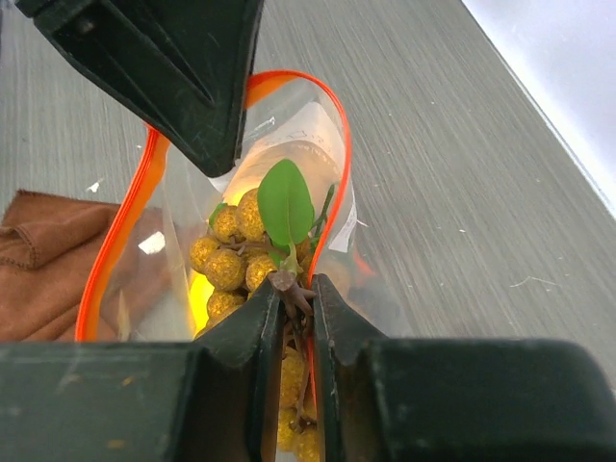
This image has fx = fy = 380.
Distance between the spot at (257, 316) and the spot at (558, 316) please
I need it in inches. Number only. 16.8
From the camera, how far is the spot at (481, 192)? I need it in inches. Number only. 18.4
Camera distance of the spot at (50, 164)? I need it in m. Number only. 0.415
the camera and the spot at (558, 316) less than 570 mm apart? yes
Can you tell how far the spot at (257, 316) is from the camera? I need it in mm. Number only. 98
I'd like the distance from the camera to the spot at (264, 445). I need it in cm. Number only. 7.7
